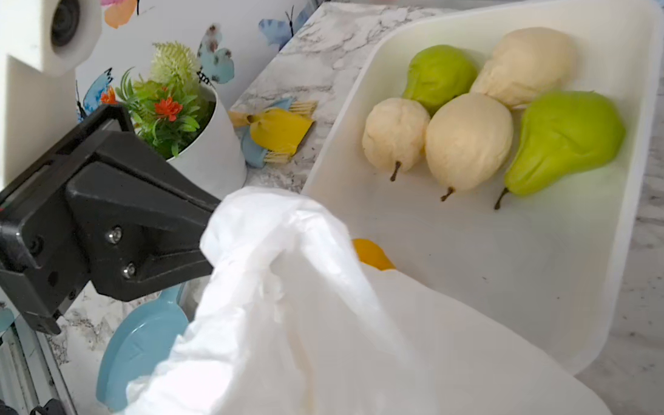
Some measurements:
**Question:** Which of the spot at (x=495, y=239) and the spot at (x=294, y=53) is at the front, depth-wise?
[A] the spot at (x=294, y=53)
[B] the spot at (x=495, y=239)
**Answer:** [B]

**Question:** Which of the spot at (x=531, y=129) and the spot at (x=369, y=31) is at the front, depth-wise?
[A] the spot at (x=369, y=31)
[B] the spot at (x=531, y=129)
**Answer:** [B]

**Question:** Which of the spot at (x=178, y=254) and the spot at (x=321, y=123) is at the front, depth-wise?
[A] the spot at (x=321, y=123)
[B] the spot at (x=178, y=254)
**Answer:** [B]

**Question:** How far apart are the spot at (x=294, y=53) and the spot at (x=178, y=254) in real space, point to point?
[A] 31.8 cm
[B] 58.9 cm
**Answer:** [B]

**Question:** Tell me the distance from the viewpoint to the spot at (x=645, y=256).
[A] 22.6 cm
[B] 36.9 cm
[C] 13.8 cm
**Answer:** [B]

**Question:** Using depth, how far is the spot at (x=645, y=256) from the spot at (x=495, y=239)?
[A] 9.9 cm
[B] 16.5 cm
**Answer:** [A]

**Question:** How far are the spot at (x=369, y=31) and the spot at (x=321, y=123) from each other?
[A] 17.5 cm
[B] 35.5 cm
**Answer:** [A]

